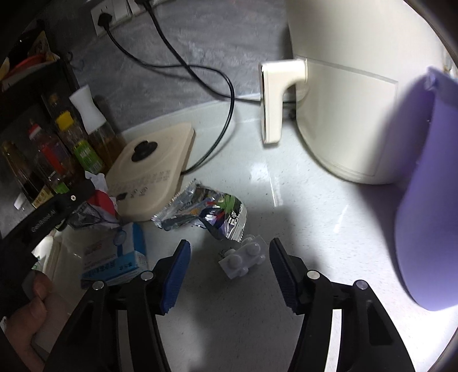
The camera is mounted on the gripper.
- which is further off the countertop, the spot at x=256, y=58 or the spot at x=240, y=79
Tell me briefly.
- Of the spot at x=256, y=58 and the spot at x=240, y=79, the spot at x=256, y=58 is higher.
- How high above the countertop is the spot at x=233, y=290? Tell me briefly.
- Relative to the countertop, the height of the spot at x=233, y=290 is 0.000 m.
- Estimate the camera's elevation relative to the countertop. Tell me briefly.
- The camera is 0.159 m above the countertop.
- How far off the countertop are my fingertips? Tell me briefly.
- The fingertips are 0.040 m off the countertop.
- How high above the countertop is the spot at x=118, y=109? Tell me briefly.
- The spot at x=118, y=109 is 0.111 m above the countertop.
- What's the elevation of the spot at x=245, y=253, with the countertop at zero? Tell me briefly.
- The spot at x=245, y=253 is 0.023 m above the countertop.
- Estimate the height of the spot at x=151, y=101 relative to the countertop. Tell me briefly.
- The spot at x=151, y=101 is 0.097 m above the countertop.
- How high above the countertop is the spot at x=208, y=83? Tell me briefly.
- The spot at x=208, y=83 is 0.095 m above the countertop.
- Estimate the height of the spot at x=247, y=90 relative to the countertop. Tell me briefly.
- The spot at x=247, y=90 is 0.063 m above the countertop.
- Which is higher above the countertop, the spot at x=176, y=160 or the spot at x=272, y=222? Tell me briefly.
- Of the spot at x=176, y=160 and the spot at x=272, y=222, the spot at x=176, y=160 is higher.
